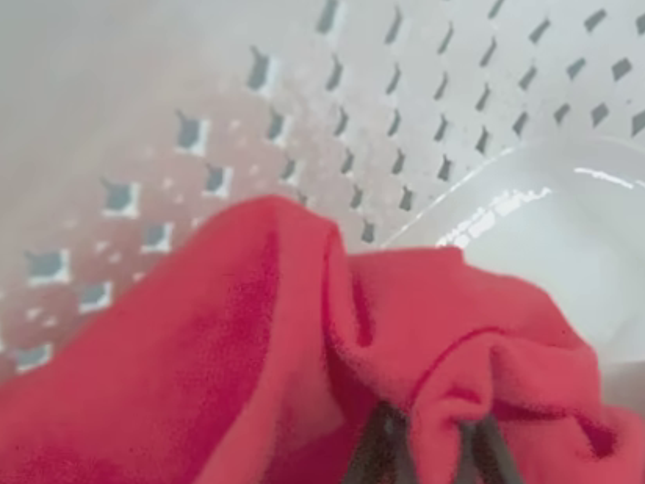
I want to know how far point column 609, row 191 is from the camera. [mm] 193mm
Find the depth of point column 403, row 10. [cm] 13.3cm
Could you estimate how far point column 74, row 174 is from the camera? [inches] 4.3in
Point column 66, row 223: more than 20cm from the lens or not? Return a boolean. False
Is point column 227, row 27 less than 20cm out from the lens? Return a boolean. True
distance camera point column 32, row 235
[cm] 11.1cm
